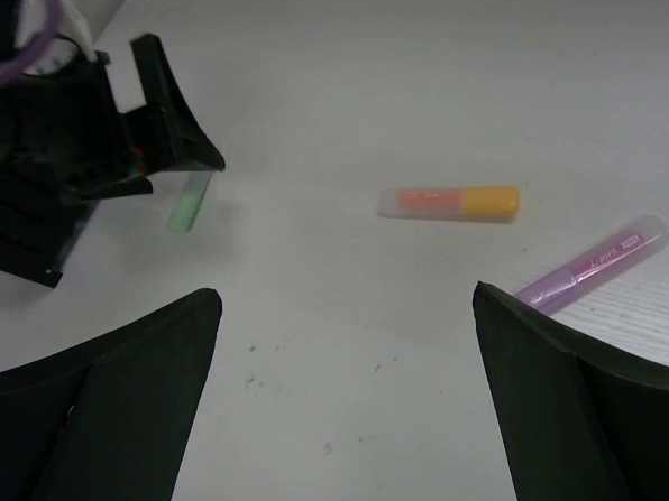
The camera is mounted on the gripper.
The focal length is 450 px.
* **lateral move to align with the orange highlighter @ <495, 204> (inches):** right by 4.4
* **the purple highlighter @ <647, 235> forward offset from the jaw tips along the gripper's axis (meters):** 0.116
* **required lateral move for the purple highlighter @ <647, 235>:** right
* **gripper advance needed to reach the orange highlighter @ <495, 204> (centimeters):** 16.2
